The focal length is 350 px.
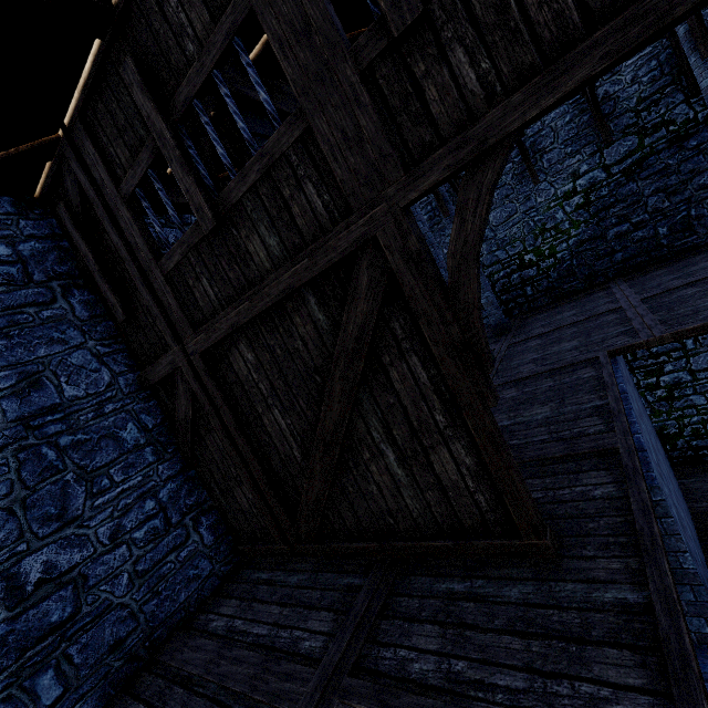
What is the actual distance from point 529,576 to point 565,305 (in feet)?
33.6

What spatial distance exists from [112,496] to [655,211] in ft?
48.0

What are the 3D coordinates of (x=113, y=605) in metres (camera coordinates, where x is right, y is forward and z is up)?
(-2.78, 4.09, -2.91)

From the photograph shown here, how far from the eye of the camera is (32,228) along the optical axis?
4.74 metres

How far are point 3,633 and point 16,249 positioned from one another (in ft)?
14.1

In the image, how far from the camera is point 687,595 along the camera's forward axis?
344cm

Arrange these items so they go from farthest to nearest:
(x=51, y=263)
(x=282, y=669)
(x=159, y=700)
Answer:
(x=51, y=263)
(x=159, y=700)
(x=282, y=669)

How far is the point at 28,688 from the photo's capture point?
11.3 feet

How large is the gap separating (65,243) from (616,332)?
946cm

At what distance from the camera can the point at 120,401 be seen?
15.9ft

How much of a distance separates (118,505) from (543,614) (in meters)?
4.72

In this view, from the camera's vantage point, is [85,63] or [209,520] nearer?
[85,63]

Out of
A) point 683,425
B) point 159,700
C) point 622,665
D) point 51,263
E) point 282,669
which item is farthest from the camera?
point 683,425

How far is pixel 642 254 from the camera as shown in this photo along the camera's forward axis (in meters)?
10.8

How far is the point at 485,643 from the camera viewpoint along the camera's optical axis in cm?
251

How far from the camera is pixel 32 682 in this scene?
3.46 metres

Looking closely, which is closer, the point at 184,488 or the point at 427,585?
the point at 427,585

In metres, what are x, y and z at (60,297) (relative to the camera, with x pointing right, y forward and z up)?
(-3.92, 4.72, 0.76)

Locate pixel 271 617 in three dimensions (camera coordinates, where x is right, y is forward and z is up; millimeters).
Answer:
(-889, 3816, -2844)

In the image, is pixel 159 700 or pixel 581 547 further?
pixel 159 700

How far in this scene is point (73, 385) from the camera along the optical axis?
14.8ft

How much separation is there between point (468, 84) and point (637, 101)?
12.2 meters

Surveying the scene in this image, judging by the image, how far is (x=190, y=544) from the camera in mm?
4914
